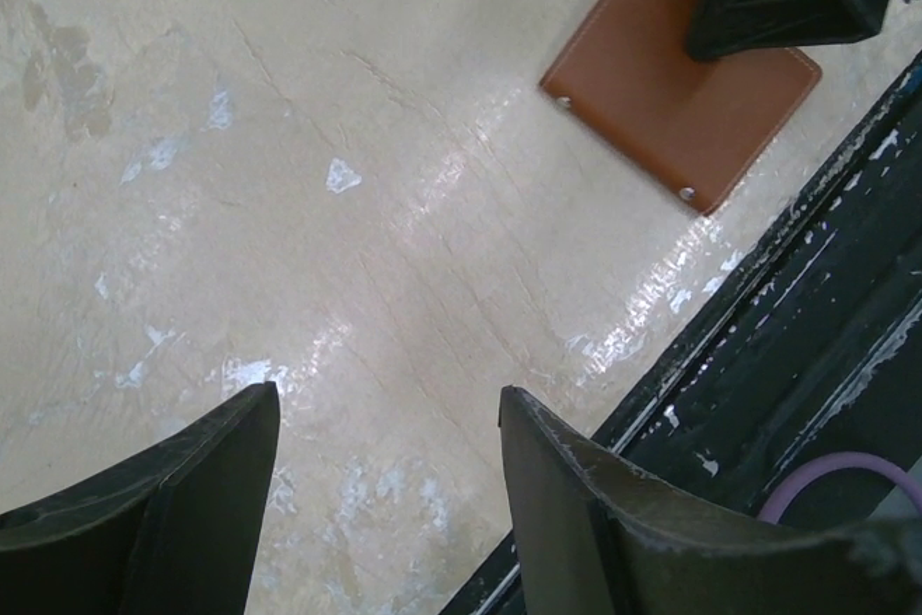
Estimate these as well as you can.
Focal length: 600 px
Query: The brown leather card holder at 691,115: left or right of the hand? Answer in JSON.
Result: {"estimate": "right"}
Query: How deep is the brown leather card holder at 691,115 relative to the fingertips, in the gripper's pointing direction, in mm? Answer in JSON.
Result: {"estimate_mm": 173}
